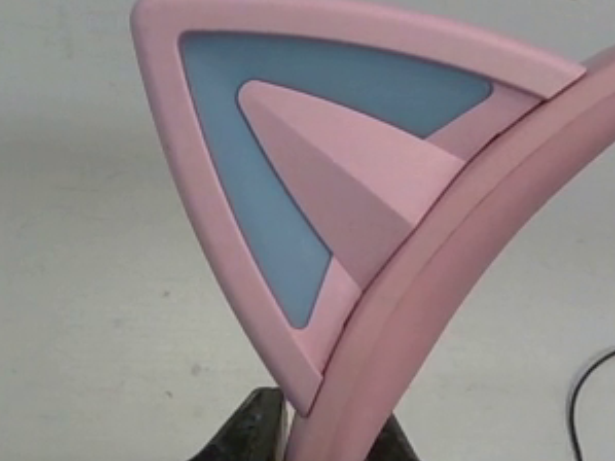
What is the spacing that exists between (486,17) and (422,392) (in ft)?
0.86

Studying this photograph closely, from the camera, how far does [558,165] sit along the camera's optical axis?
97 millimetres

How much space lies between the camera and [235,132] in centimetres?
9.9

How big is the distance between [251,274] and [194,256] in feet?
1.20

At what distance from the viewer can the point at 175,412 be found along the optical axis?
1.424ft

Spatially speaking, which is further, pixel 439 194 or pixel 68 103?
pixel 68 103

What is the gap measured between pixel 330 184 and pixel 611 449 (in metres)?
0.46

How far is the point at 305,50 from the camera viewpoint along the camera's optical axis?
0.10m

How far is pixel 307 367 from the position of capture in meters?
0.10

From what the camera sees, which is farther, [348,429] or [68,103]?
[68,103]

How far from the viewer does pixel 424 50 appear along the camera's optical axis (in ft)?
0.32

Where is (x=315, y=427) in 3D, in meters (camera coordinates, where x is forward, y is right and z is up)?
(0.099, 0.001, -0.024)

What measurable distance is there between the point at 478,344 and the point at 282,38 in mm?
417

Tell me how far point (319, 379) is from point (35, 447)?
35.5cm

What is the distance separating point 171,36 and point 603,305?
0.48m

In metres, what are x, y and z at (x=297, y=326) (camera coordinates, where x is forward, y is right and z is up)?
(0.100, -0.001, -0.012)

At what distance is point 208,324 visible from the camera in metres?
0.45

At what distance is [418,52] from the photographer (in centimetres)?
9.7

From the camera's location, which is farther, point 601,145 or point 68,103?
point 68,103

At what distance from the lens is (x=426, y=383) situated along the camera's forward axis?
1.556 feet

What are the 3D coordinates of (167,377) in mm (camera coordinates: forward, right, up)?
(438, -76, -80)
